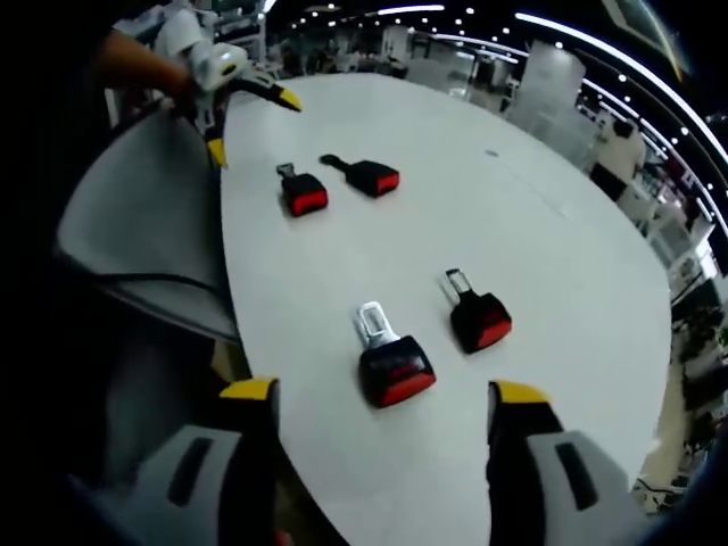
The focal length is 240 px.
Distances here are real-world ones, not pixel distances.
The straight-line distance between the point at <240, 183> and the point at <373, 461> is 42 centimeters.
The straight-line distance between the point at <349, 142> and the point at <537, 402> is 51 centimeters.
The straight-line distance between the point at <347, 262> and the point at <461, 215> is 18 centimeters.
